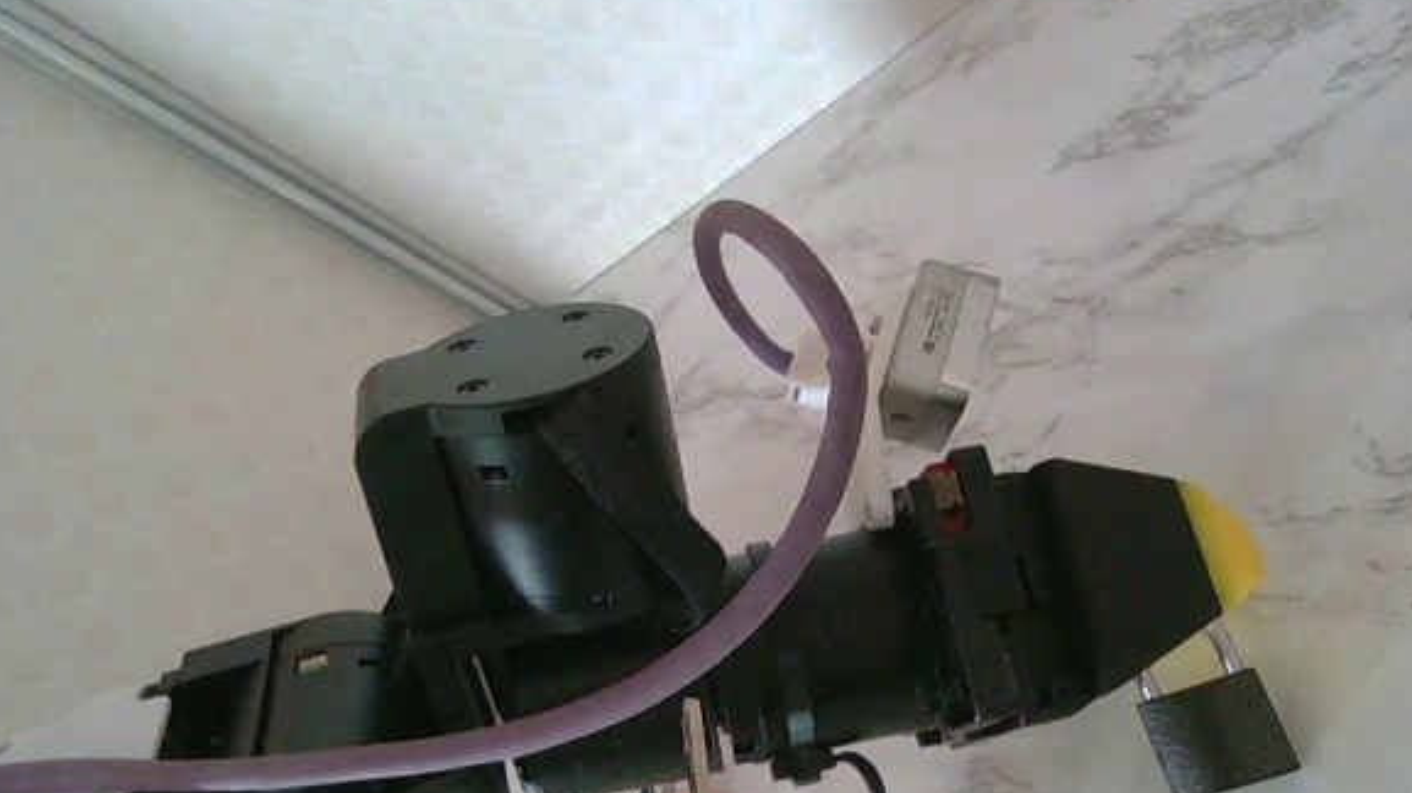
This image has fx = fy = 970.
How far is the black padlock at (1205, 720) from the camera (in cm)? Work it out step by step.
Physical size ≈ 3.3 cm
Edges: (1152, 747), (1264, 691)
Size in the image = √((1264 − 1152)² + (747 − 691)²) = 125 px
Distance = focal length × physical size ÷ size in the image = 970 × 3.3 ÷ 125 = 25.6 cm
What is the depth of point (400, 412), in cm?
18.6
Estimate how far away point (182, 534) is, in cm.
75.1
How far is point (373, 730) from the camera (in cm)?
21.1
